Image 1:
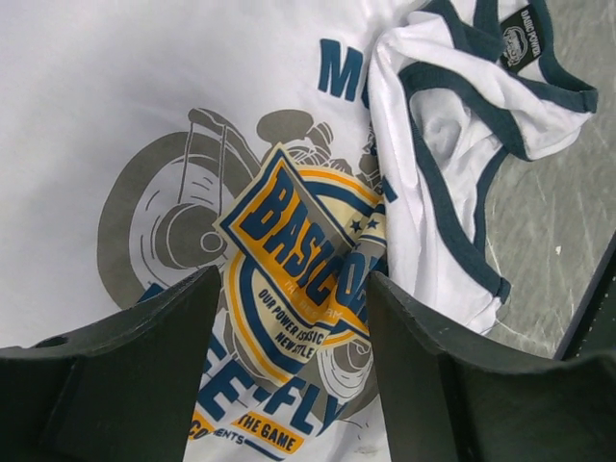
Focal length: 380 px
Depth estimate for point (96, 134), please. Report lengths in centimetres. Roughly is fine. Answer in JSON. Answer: {"estimate_cm": 16}
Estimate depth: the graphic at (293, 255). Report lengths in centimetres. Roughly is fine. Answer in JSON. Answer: {"estimate_cm": 21}
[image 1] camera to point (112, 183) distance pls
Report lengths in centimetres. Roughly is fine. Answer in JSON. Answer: {"estimate_cm": 16}
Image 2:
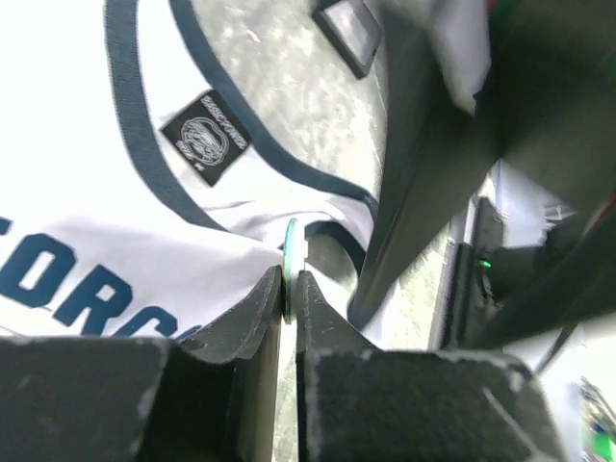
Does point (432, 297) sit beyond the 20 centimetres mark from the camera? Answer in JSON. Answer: {"estimate": true}
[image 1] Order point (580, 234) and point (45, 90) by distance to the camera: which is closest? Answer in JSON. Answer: {"estimate": "point (45, 90)"}
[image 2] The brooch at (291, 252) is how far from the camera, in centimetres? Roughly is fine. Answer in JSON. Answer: {"estimate_cm": 14}
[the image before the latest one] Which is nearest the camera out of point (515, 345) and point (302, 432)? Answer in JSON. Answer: {"estimate": "point (302, 432)"}
